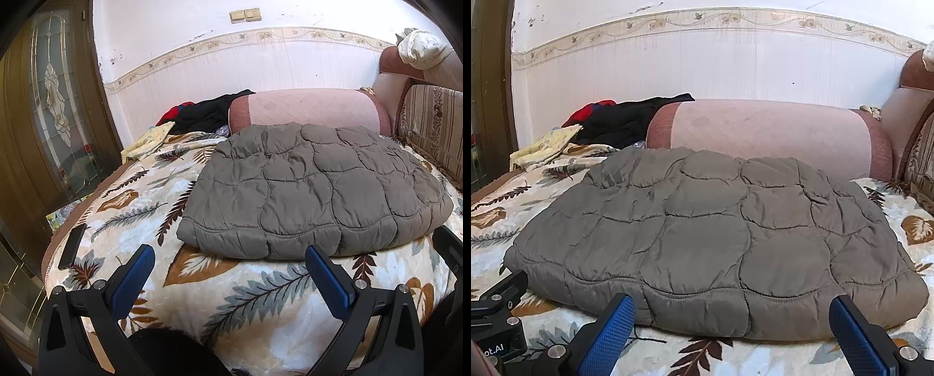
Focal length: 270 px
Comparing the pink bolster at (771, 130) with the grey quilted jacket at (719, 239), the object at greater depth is the pink bolster.
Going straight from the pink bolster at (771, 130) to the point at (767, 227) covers 0.53 m.
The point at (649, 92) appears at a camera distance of 1.06 m.
